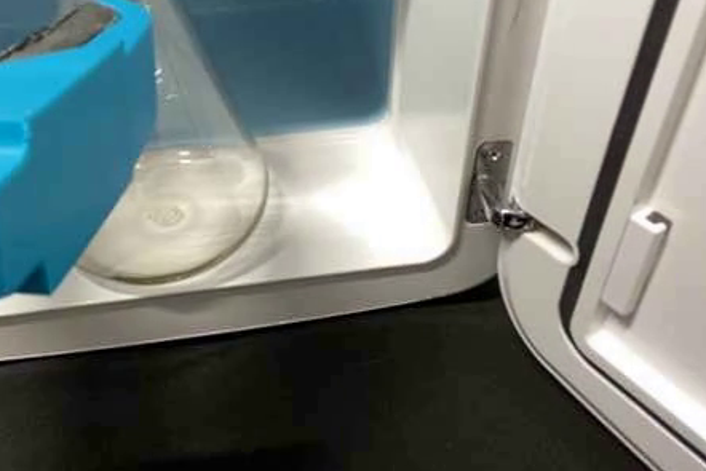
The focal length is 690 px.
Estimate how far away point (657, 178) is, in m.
0.177
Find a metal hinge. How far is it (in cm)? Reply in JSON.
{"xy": [489, 205], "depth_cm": 22.4}
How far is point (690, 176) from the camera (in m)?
0.169
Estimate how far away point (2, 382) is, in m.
0.251
